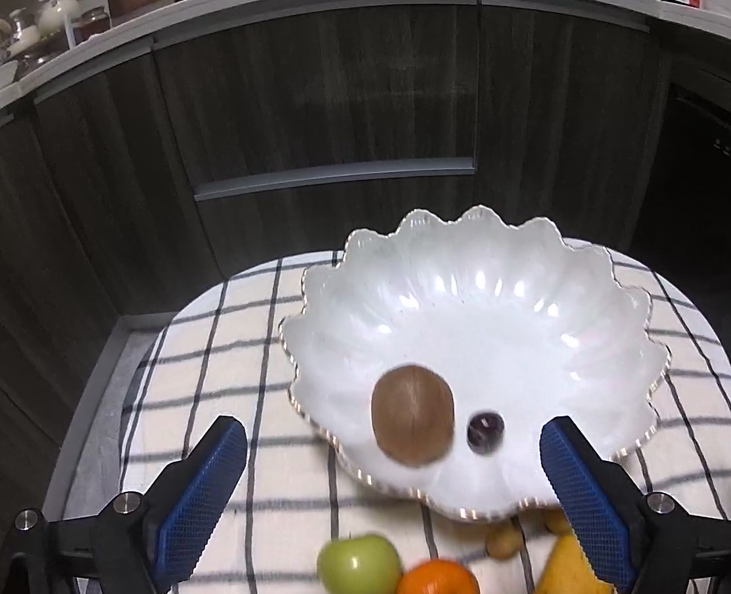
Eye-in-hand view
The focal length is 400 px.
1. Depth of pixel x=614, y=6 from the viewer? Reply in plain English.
Pixel x=614, y=6 sits about 0.494 m away.
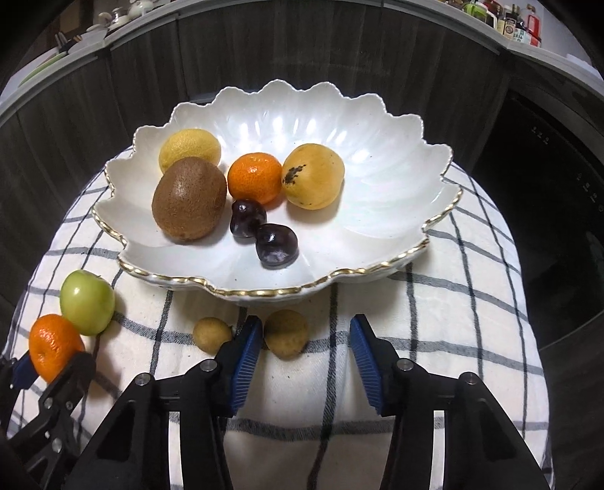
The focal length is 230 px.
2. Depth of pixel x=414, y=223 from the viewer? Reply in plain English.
Pixel x=414, y=223 sits about 0.132 m away.
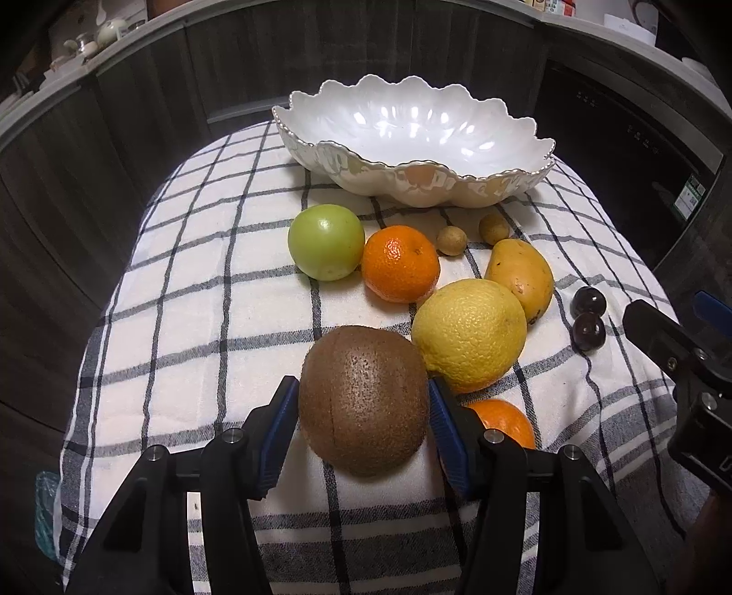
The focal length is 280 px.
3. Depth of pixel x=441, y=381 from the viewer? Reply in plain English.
Pixel x=441, y=381 sits about 0.109 m away.
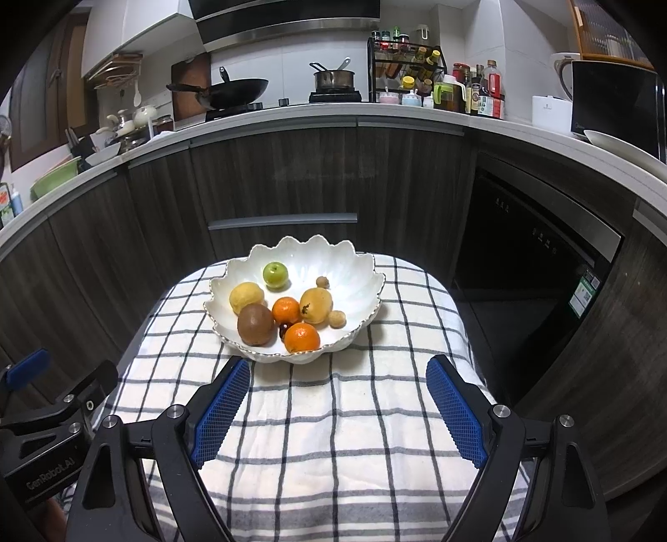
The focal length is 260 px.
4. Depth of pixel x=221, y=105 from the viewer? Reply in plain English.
Pixel x=221, y=105 sits about 0.801 m away.
